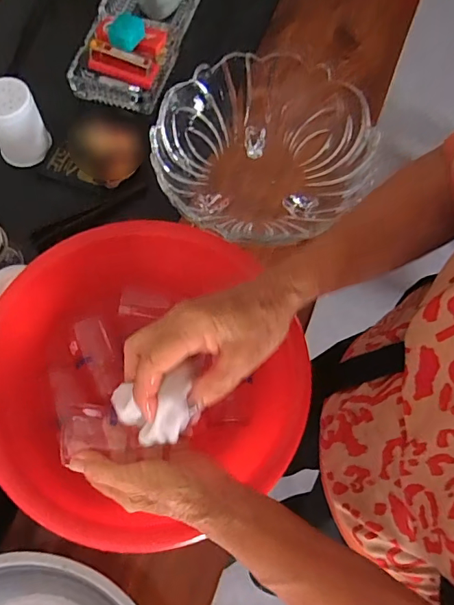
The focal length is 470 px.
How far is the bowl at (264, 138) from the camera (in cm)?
52.7
